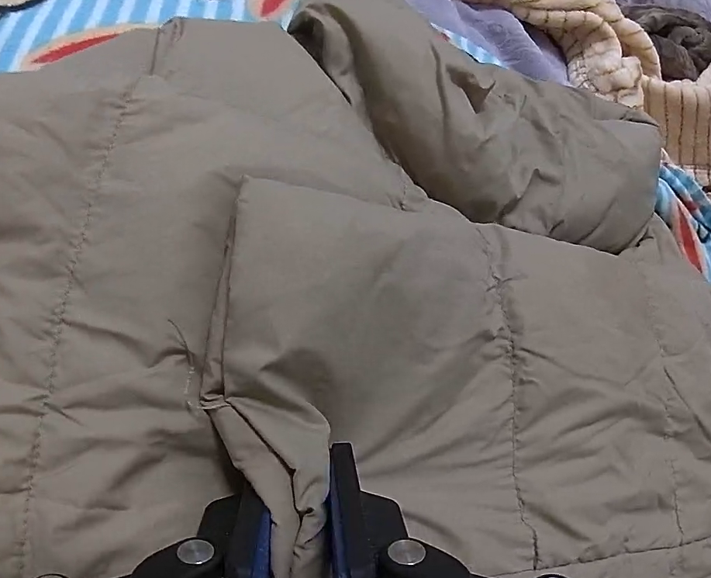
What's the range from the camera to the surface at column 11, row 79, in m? Its depth is about 0.108 meters.
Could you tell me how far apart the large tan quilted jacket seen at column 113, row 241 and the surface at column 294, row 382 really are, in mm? My estimate is 57 millimeters.
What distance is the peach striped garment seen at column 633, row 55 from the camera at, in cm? About 41.5 centimeters from the camera.
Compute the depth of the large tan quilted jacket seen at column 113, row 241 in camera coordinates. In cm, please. The depth is 10.8 centimeters.
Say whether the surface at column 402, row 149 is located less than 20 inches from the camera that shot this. yes
